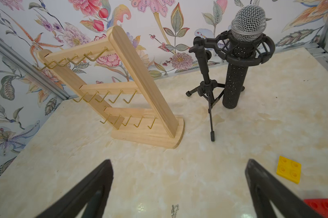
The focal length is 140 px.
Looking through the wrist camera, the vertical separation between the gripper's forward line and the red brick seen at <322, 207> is six inches down.
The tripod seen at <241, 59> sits eight inches from the gripper's fingertips.
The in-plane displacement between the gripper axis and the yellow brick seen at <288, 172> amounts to eight inches to the right and six inches down.
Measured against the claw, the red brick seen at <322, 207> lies right.
